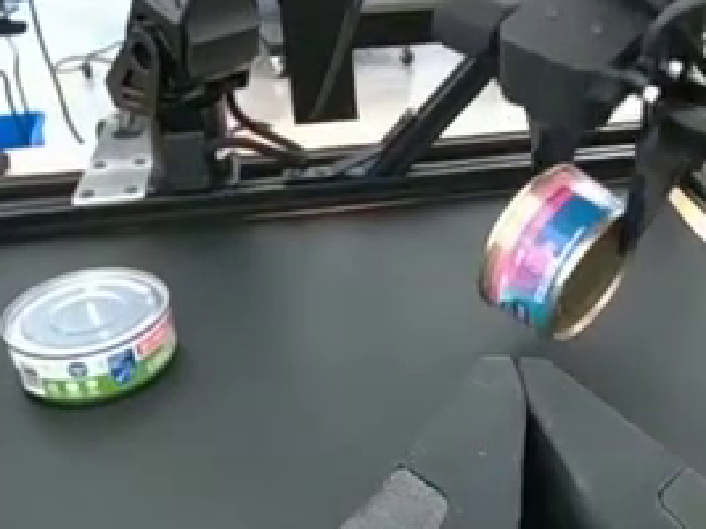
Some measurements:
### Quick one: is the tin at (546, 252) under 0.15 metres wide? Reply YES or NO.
YES.

